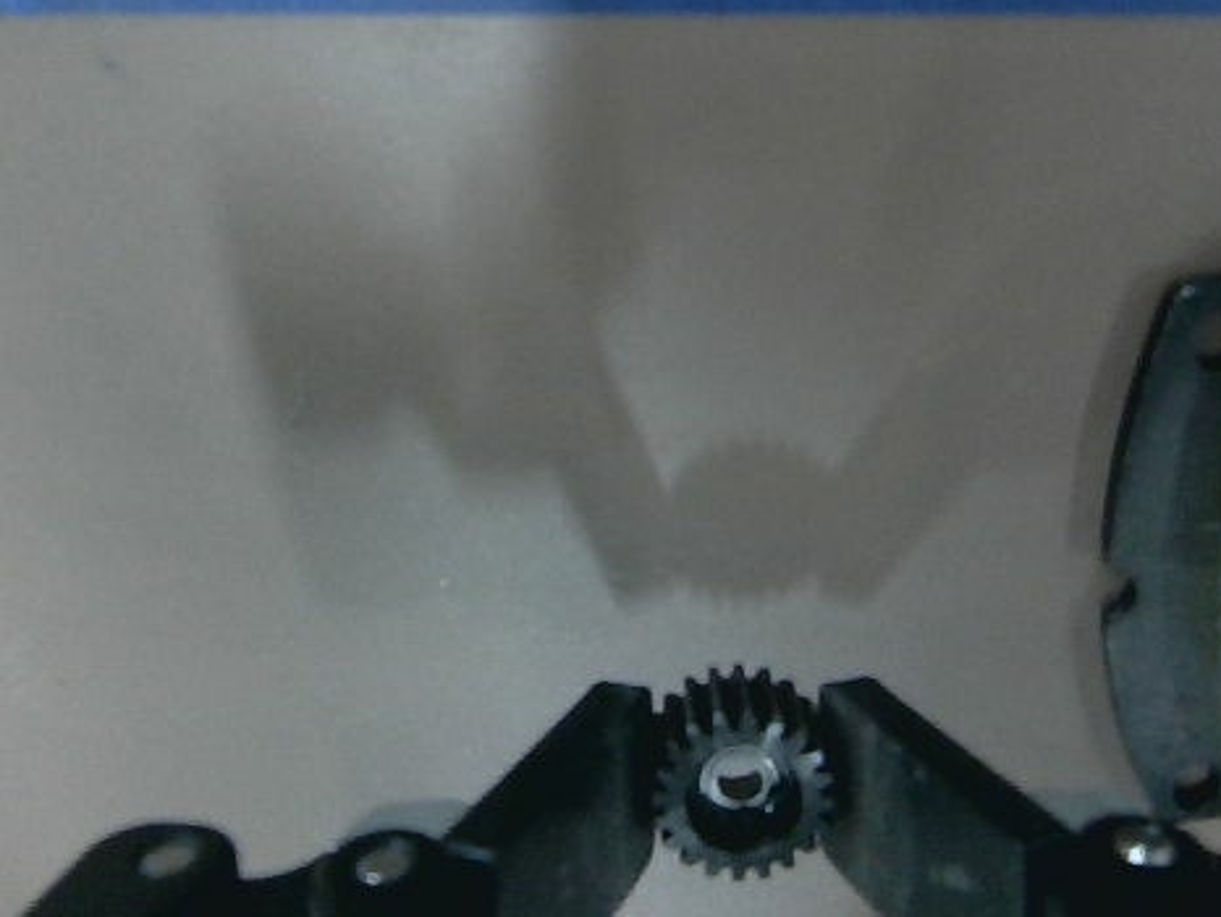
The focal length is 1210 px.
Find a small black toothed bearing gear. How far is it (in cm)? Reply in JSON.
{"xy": [742, 779], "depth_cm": 14.0}
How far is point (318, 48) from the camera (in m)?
0.131
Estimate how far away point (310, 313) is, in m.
0.146
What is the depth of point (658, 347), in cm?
14.8
